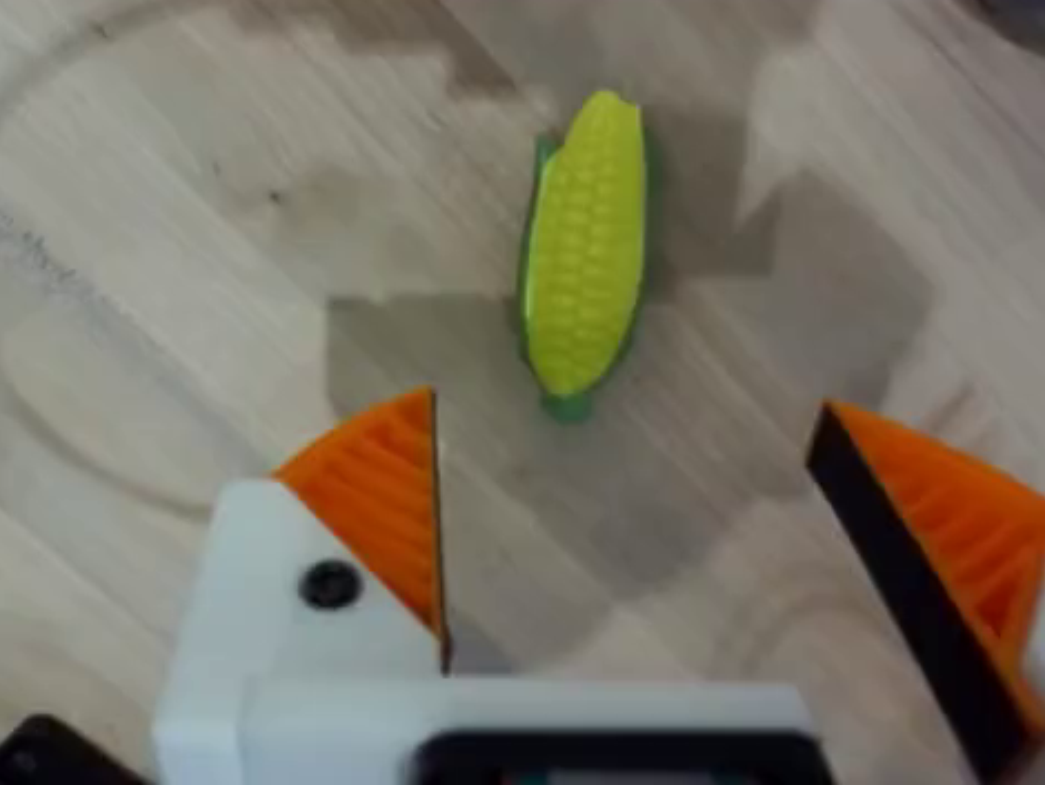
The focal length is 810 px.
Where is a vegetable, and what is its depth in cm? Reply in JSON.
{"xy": [585, 250], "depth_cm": 23.1}
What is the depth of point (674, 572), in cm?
29.5
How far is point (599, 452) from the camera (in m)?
0.280
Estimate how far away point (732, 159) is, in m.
0.247
